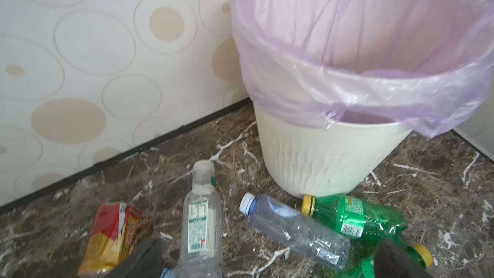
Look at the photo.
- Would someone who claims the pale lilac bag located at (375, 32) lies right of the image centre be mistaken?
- no
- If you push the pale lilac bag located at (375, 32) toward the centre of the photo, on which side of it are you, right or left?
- right
